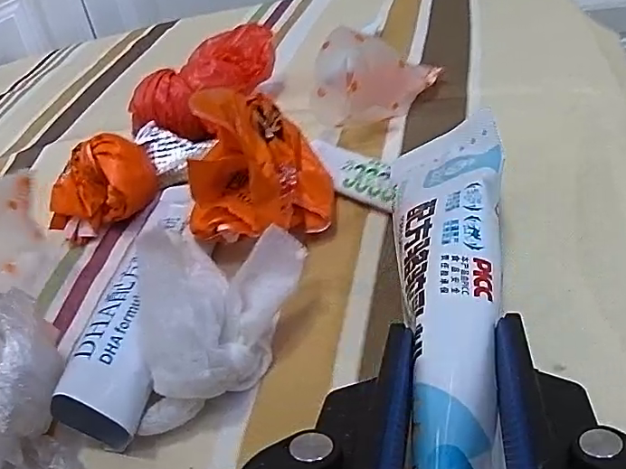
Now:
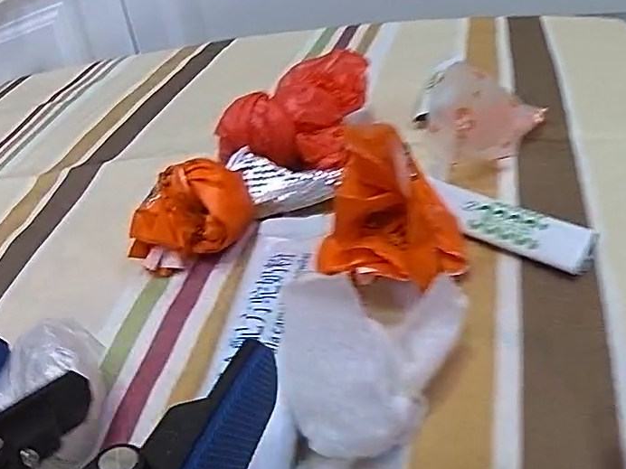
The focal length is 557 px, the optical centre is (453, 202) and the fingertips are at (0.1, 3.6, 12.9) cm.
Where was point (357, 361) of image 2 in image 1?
[180, 307]
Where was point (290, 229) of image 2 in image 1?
[184, 196]
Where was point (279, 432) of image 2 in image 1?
[132, 376]
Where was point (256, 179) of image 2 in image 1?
[161, 150]
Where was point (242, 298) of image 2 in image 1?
[128, 259]
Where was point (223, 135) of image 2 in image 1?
[134, 111]
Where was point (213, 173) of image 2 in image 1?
[115, 147]
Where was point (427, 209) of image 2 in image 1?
[273, 167]
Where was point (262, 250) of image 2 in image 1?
[158, 216]
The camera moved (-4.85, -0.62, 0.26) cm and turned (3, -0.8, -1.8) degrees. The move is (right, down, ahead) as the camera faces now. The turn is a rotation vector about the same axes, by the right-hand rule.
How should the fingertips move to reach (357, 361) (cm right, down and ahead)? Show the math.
Match in image 1: (180, 307)
Lens distortion: too large to triangulate
Depth by eye ≈ 13.1 cm
Right of the camera ≈ -2.3 cm
Down from the camera ≈ 3.9 cm
Offset = (right, down, depth) - fingertips = (-2.3, 3.9, 13.1) - (0.1, 3.6, 12.9) = (-2.4, 0.3, 0.2) cm
Between the fingers? maybe
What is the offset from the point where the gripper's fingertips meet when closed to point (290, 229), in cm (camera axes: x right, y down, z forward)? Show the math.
Match in image 1: (184, 196)
Lens distortion: too large to triangulate
Depth by eye ≈ 23.2 cm
Right of the camera ≈ -7.0 cm
Down from the camera ≈ 1.2 cm
Offset = (right, down, depth) - fingertips = (-7.0, 1.2, 23.2) - (0.1, 3.6, 12.9) = (-7.1, -2.4, 10.3) cm
Between the fingers? no
